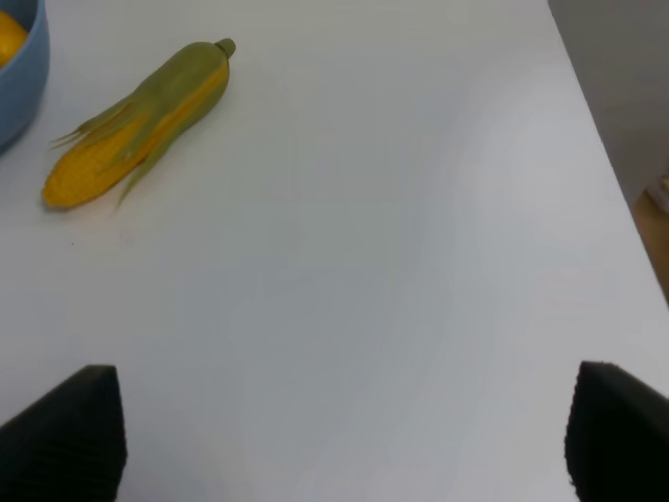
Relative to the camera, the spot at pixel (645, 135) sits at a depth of 94.8 cm.
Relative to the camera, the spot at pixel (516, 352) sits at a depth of 41.7 cm.
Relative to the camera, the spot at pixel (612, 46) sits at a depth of 76.6 cm.
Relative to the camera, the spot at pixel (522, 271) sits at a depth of 44.9 cm.
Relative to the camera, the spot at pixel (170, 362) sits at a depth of 41.5 cm.
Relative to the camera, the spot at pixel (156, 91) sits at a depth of 47.7 cm.
